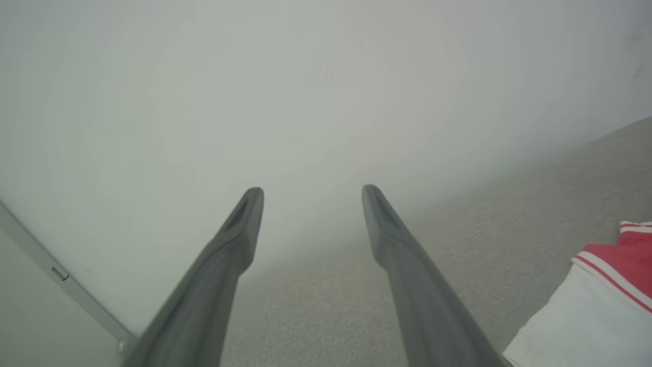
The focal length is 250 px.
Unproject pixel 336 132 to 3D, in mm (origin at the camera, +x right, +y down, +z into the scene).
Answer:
(21, -88, 503)

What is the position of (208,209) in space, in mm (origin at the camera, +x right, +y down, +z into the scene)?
(-243, 69, 512)

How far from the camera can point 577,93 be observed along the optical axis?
0.553m

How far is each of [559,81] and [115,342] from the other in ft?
3.859

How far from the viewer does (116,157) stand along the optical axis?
1.490 feet

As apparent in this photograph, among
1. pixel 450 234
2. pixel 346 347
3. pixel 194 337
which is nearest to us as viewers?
pixel 194 337

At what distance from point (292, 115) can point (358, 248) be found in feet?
0.899

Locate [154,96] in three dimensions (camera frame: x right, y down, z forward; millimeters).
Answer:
(-308, -143, 437)

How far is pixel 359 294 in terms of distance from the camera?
0.312 metres

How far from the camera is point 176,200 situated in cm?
49.7

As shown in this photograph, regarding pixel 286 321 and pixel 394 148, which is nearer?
pixel 286 321

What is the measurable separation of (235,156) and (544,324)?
1.622 ft

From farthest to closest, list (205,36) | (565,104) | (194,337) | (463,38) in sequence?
(565,104) → (463,38) → (205,36) → (194,337)

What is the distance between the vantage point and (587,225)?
11.09 inches

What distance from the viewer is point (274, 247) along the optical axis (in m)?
0.560

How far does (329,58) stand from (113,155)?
44.3cm

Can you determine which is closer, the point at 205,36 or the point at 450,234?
the point at 450,234

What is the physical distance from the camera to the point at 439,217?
0.403 m

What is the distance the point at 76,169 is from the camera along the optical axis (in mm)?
448

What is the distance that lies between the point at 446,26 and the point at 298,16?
0.939 feet

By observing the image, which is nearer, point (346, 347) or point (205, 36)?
point (346, 347)

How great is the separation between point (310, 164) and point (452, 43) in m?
0.369

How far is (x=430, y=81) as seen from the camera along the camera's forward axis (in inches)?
19.63
